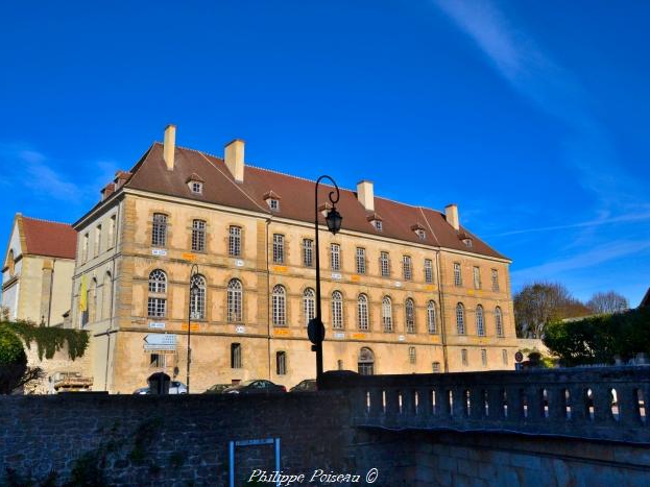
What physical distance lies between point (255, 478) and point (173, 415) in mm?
2371

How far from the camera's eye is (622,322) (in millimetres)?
37095

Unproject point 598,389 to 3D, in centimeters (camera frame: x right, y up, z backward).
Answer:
(452, -242, -997)

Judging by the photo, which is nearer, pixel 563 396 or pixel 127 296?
pixel 563 396

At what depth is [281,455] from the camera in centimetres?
1401

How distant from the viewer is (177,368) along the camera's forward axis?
31.3 metres

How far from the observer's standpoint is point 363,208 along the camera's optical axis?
46.8m

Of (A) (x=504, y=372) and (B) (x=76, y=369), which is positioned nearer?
(A) (x=504, y=372)

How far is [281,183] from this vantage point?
43.1 metres

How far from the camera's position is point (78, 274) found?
37474 millimetres

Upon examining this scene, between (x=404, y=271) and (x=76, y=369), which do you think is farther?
(x=404, y=271)

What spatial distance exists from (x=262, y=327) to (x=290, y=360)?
2.94m

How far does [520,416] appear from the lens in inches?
442

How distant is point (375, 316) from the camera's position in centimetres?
4186

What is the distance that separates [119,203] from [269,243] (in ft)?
31.1

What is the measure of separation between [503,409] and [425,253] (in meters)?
35.8

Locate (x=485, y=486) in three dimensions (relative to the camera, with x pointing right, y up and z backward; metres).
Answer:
(3.36, -5.09, -12.57)

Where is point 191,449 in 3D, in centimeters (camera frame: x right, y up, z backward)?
(-291, -451, -1297)

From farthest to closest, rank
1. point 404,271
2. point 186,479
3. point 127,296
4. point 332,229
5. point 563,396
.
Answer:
point 404,271
point 127,296
point 332,229
point 186,479
point 563,396

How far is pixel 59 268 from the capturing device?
47.1 meters

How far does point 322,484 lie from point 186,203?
74.3ft

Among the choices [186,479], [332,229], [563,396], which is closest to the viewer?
[563,396]

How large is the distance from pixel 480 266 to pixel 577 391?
42031 millimetres
